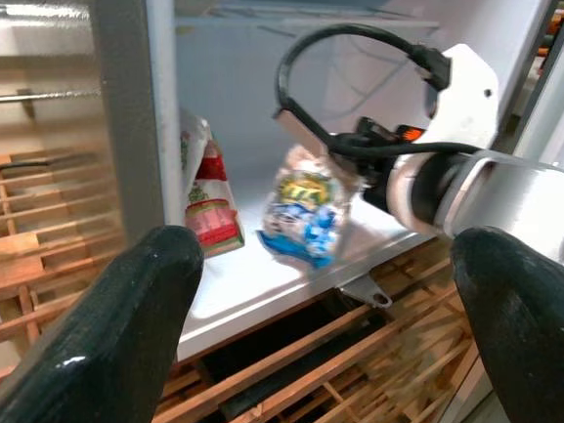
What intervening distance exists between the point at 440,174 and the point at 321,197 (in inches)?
5.13

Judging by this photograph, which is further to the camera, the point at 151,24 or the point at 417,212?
the point at 417,212

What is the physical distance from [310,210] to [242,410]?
161 millimetres

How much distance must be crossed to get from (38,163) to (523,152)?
542 mm

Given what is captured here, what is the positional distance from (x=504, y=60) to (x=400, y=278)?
23.1 cm

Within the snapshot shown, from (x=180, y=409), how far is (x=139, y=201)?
0.148m

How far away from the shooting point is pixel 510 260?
0.078m

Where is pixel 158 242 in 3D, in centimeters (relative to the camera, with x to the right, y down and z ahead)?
(-2.6, 0.7, 8.4)

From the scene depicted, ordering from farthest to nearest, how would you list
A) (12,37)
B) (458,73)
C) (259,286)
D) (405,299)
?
(12,37)
(405,299)
(259,286)
(458,73)

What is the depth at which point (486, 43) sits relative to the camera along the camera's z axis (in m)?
0.376

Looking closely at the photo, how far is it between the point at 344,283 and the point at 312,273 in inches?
1.76

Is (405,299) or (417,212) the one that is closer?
(417,212)

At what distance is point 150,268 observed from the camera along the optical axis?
0.242 ft

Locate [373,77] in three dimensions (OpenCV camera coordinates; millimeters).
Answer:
(113, -165, 485)

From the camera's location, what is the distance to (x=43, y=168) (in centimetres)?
52.0

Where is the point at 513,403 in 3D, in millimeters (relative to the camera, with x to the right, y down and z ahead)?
(45, 37, 75)

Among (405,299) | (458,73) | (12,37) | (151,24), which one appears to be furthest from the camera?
(12,37)

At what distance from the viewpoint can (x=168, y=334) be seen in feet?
0.265

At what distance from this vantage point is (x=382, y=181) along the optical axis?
0.807 ft

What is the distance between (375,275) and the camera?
0.385 meters

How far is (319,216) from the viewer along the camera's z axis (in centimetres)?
32.9

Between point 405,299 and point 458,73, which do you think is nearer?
point 458,73

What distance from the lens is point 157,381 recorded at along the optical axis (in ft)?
0.253
